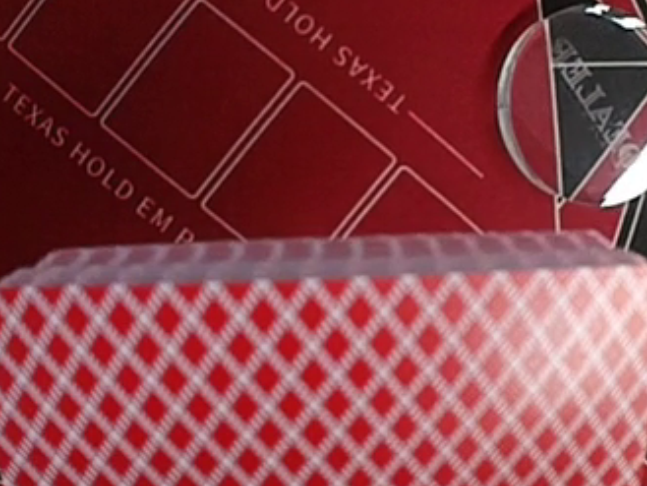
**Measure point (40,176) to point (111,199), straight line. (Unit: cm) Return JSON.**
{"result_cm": 2.3}

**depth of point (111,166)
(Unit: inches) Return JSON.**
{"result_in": 7.1}

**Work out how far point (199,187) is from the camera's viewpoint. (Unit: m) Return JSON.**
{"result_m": 0.184}

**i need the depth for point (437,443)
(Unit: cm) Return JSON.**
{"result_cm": 5.5}

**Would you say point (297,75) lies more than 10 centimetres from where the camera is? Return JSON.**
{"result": true}

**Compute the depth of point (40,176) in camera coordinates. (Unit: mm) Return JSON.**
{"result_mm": 180}

